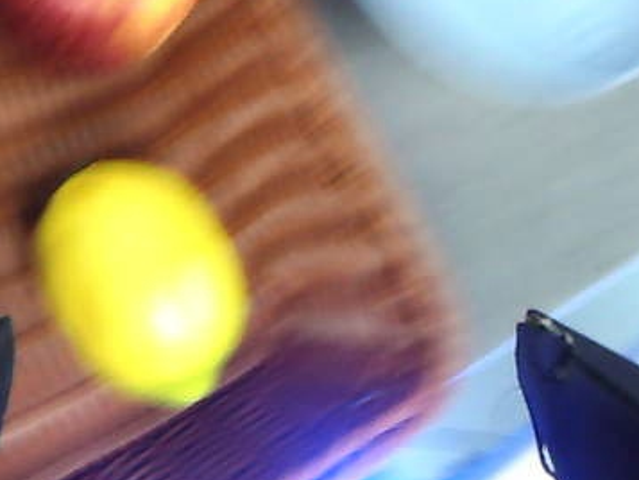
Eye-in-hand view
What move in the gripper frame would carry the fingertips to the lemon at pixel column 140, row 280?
It's 4 cm left, 4 cm down and 9 cm forward in the gripper's frame.

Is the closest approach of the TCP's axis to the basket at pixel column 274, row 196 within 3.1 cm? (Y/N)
N.

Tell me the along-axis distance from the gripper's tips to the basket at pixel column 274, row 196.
Approximately 17 cm.

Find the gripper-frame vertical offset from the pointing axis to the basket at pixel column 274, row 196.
You'd move 4 cm down.

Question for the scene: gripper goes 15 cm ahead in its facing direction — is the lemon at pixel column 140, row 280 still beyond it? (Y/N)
N.

